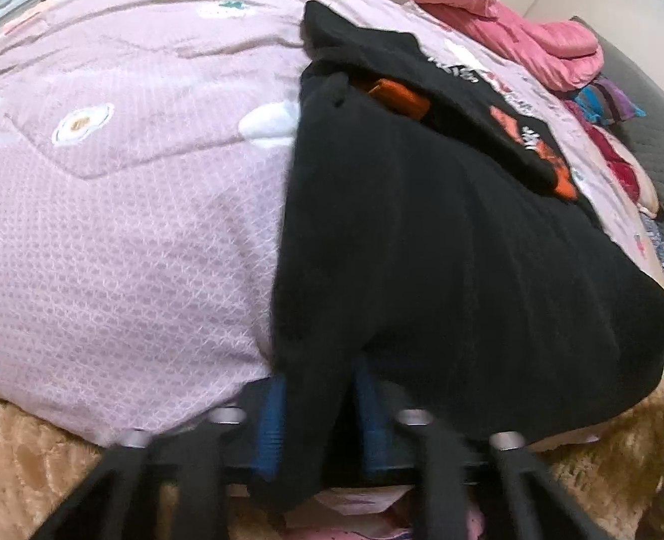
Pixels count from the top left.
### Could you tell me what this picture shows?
A dark garment with orange and white markings lies on a pale pink patterned bedcover, with a blurry black gripper at the bottom edge of the view.

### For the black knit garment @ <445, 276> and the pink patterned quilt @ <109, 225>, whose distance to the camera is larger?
Farther: the black knit garment

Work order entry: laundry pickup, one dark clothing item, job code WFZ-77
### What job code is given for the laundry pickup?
The job code is WFZ-77.

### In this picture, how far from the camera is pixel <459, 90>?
I'd say 30.1 centimetres.

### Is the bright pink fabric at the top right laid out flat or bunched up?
It is bunched up.

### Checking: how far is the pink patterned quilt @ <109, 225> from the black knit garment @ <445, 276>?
Approximately 14.5 centimetres.

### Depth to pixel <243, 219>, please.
12.0 centimetres.

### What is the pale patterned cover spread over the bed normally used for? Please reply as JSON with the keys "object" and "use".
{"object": "bedcover", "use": "covering a bed and keeping a sleeper warm"}

